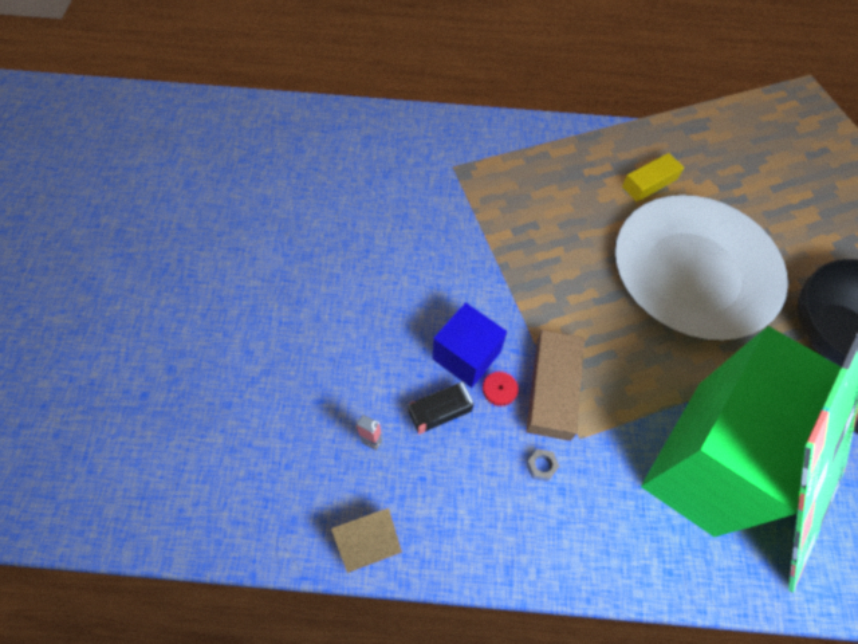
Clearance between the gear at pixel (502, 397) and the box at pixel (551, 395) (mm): 13
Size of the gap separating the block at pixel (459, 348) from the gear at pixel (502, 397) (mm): 5
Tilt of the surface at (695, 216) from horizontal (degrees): 28
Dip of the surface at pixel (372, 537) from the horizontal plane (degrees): 49
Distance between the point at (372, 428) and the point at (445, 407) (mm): 82
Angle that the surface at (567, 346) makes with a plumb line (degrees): 90
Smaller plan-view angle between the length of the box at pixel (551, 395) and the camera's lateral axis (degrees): 79
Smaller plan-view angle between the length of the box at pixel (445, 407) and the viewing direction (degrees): 63
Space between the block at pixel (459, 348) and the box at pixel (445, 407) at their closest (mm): 8
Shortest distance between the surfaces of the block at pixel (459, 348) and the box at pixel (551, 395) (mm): 35
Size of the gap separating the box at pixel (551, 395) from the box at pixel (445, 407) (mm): 55
